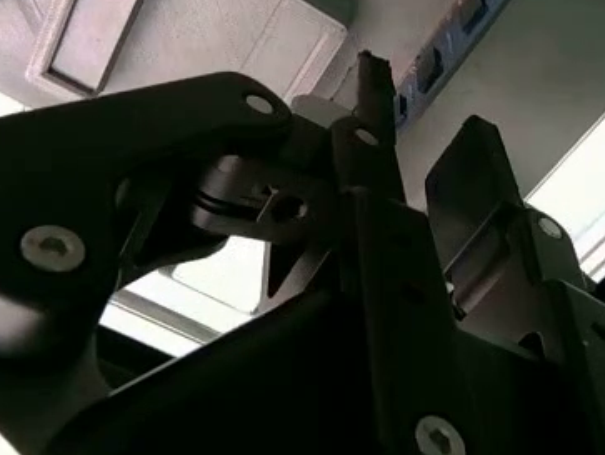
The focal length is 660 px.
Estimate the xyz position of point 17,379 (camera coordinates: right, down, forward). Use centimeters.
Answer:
(-2.7, 1.5, 6.8)

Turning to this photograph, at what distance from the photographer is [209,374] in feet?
0.23

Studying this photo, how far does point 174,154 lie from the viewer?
9.4 cm

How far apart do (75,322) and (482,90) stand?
5.25 inches

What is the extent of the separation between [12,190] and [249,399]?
0.114 feet

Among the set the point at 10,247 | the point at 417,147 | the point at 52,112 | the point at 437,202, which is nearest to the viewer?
the point at 10,247

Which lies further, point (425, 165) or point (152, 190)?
point (425, 165)

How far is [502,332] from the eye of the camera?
108 mm

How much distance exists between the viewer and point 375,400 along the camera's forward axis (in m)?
0.07

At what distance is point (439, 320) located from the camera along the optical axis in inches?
3.16

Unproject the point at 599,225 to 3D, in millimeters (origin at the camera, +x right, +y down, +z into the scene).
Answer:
(93, 0, 200)

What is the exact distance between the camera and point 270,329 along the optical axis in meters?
0.08

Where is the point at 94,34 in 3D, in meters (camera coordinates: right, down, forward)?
(-0.052, -0.048, 0.166)

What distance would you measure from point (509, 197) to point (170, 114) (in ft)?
0.21

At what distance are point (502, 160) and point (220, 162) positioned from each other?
0.06 metres

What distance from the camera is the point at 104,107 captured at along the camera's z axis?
9.6 cm

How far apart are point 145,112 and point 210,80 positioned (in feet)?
0.06

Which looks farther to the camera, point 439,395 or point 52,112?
point 52,112

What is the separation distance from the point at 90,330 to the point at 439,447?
0.123ft

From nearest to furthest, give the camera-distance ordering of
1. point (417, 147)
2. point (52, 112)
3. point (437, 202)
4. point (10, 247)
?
point (10, 247)
point (52, 112)
point (437, 202)
point (417, 147)

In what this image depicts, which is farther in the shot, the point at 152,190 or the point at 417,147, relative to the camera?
the point at 417,147

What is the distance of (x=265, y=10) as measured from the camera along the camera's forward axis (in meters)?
0.17

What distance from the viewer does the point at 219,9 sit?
0.548ft
